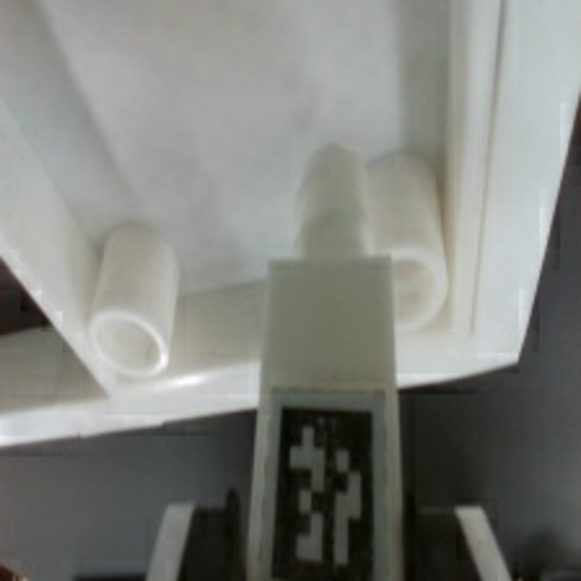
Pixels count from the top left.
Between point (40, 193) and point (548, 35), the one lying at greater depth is point (40, 193).
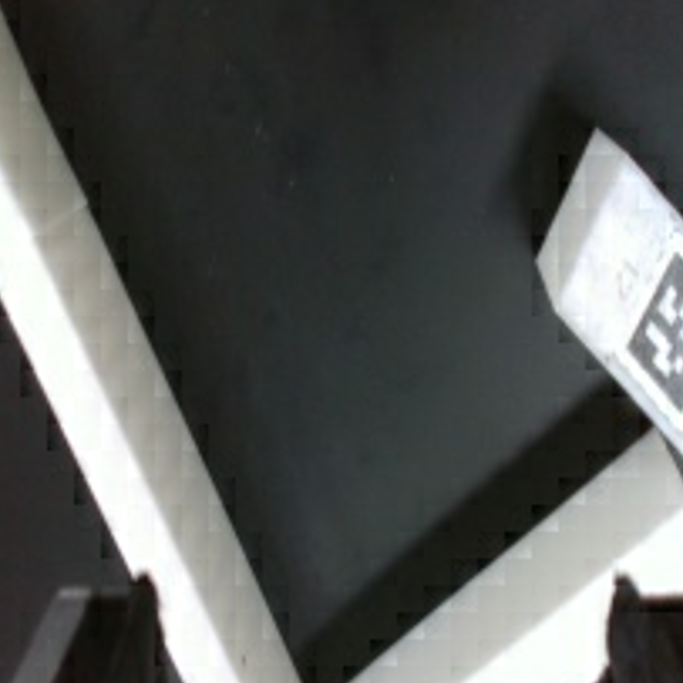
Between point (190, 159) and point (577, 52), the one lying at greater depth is point (190, 159).
